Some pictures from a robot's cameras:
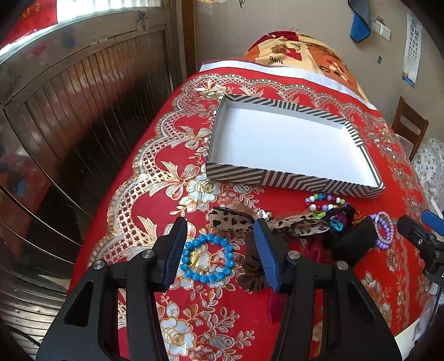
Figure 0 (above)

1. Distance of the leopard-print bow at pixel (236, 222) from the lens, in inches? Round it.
~7 inches
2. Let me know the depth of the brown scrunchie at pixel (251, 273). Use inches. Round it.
~6 inches
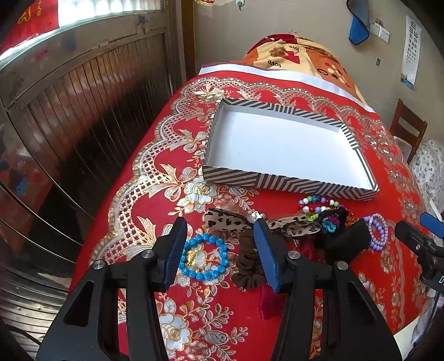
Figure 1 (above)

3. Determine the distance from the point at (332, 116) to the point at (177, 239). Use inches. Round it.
~22 inches
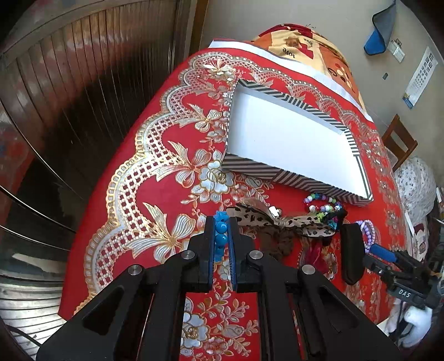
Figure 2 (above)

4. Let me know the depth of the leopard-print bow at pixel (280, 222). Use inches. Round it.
~8 inches
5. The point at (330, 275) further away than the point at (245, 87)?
no
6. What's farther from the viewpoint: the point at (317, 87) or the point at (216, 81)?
the point at (317, 87)
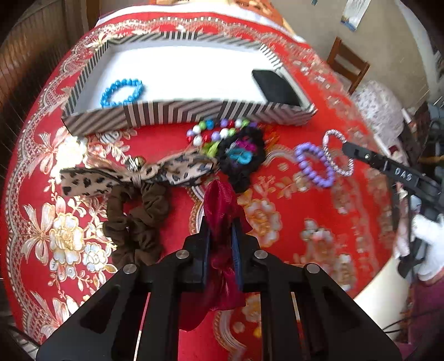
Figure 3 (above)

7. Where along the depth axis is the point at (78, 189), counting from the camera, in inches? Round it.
~4 inches
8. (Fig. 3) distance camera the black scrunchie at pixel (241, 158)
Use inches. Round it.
~6 inches
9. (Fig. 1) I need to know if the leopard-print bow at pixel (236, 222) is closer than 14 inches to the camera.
yes
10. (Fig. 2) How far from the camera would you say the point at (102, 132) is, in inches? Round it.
~13 inches
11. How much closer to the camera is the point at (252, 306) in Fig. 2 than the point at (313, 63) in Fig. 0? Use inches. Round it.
12 inches
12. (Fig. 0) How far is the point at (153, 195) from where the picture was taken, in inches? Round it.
~9 inches
